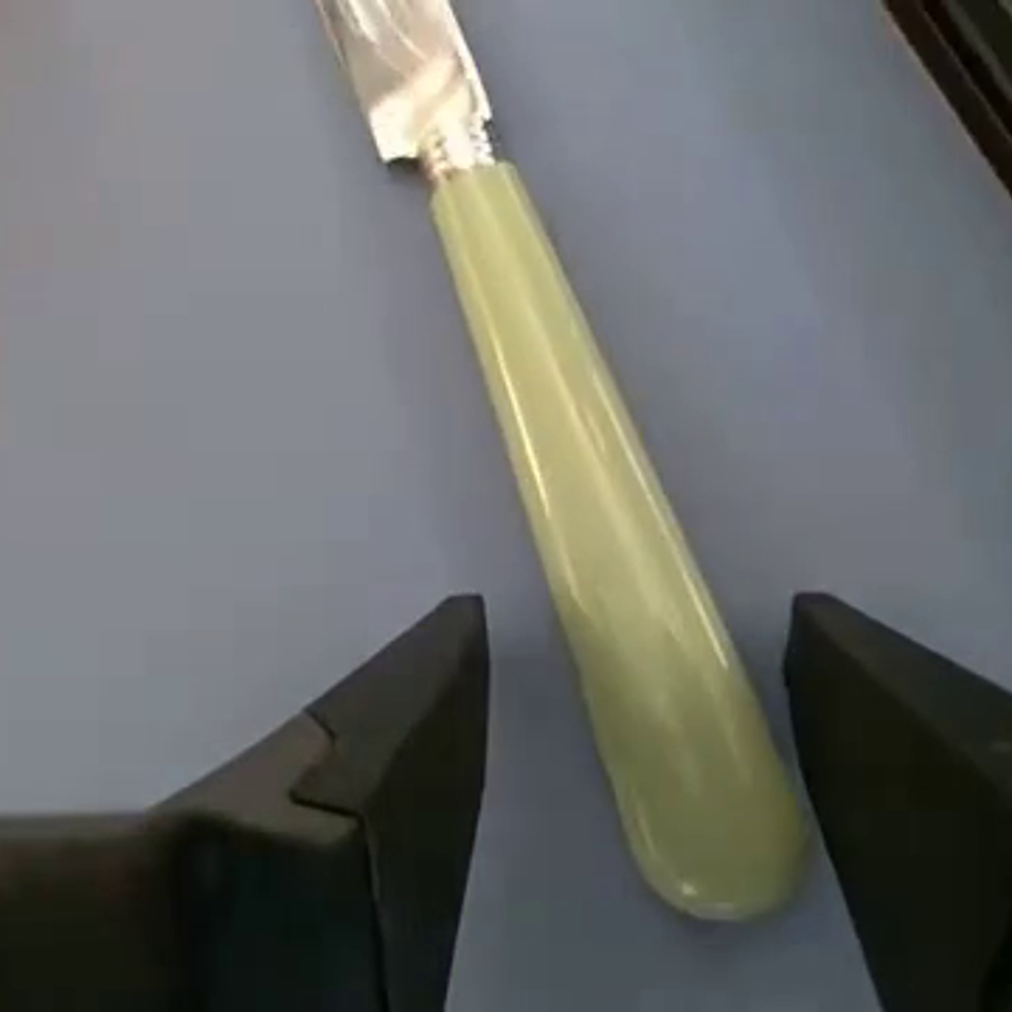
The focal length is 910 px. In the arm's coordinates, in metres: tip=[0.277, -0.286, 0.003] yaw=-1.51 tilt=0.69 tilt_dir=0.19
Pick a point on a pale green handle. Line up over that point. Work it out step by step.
Pale green handle: at (605, 535)
Where the gripper would land: (630, 656)
Error right in the picture ≈ -0.003 m
Error up in the picture ≈ 0.014 m
Picture right, in the arm's axes = (cos(yaw), sin(yaw)) = (cos(-1.51), sin(-1.51)) = (0.061, -0.998)
Picture up, in the arm's axes = (-sin(yaw), cos(yaw)) = (0.998, 0.061)
Move = error right × picture right + error up × picture up = -0.003 × (0.061, -0.998) + 0.014 × (0.998, 0.061) = (0.014, 0.004) m
New position = tip + move = (0.277, -0.286) + (0.014, 0.004) = (0.291, -0.282) m
Length of the move = √(0.014² + 0.004²) = 0.015 m
Lined up before the move (within 0.02 m)? 0.015 < 0.02, so yes
